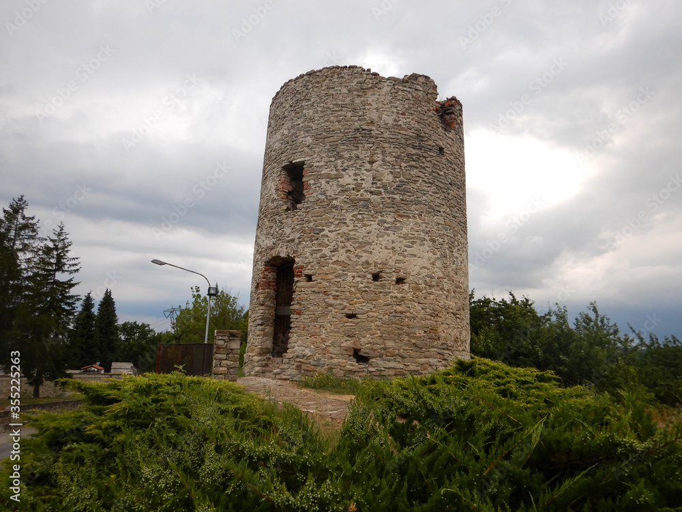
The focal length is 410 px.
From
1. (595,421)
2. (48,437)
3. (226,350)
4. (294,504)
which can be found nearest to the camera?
(294,504)

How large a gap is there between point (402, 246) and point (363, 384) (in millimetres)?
5355

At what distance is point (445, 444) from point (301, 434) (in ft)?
3.63

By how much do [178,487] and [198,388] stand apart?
1.61 m

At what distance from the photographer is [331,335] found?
9.12 meters

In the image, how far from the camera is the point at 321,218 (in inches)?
385

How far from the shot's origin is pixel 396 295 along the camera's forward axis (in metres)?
9.33

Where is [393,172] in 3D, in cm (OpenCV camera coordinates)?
(128, -202, 991)

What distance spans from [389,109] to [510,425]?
8.82m

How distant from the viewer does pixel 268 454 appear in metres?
2.92

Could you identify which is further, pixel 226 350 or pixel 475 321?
pixel 475 321

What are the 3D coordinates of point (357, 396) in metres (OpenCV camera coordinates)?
(0.16, 1.31, 3.81)

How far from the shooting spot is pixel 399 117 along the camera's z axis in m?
10.3

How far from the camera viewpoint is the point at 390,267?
9438 mm

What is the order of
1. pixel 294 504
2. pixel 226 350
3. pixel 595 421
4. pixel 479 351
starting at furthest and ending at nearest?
pixel 479 351
pixel 226 350
pixel 595 421
pixel 294 504

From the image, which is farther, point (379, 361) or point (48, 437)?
point (379, 361)

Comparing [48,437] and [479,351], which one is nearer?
[48,437]

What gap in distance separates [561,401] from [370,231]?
262 inches

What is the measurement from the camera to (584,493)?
224cm

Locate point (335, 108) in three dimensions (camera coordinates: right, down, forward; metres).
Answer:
(-0.15, -3.71, 10.34)

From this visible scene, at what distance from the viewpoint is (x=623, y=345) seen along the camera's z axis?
17375 millimetres

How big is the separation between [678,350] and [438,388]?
15.8 meters

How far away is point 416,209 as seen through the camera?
9.88 m
